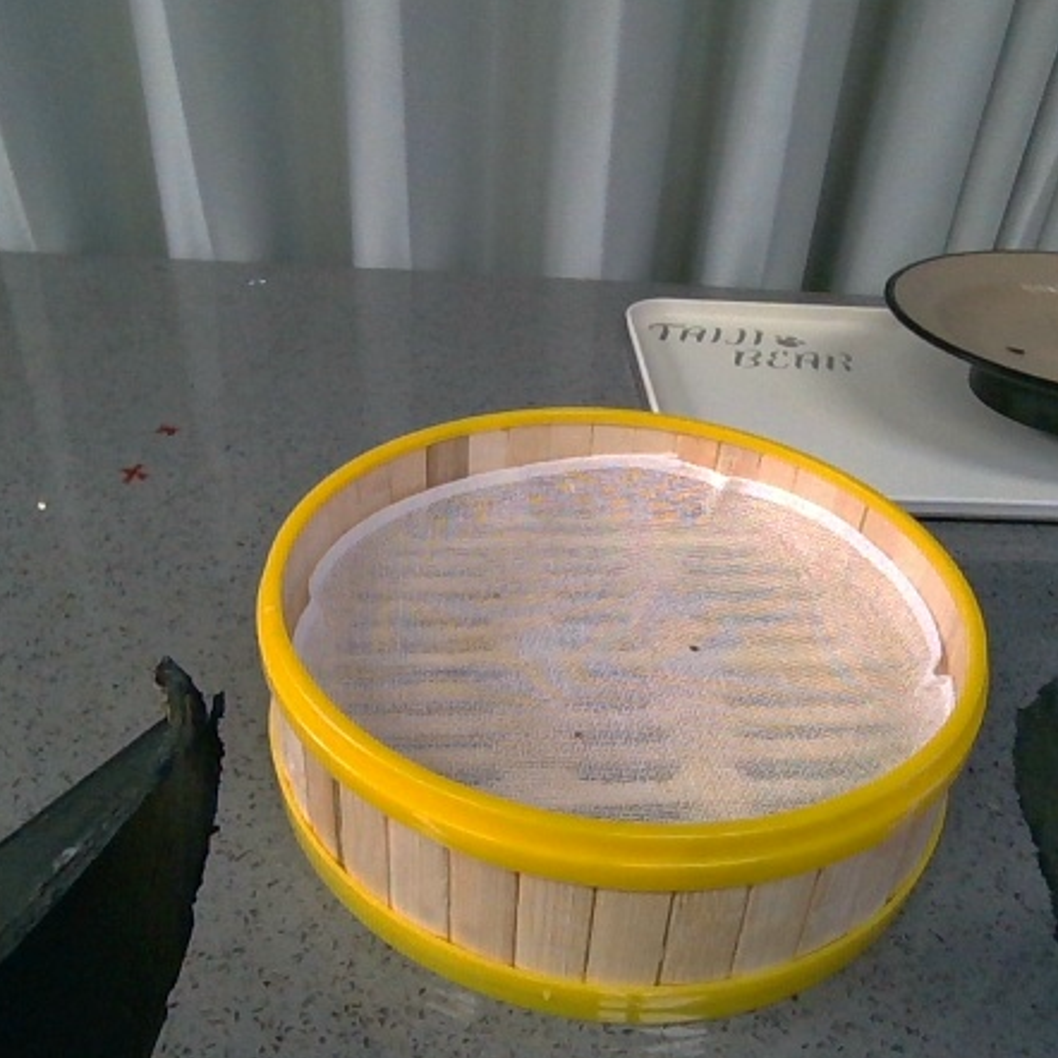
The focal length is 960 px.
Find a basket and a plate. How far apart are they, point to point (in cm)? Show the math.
Basket: at (590, 915), depth ~ 21.6 cm
Plate: at (1011, 312), depth ~ 58.5 cm
Difference across the image ~ 36.4 cm
Depth difference = 58.5 - 21.6 = 36.9 cm
Total distance = sqrt(difference across the image**2 + depth difference**2) = sqrt(36.4**2 + 36.9**2) = 51.8 cm
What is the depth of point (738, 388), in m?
0.584
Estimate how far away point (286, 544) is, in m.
0.304
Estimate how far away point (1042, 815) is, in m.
0.095
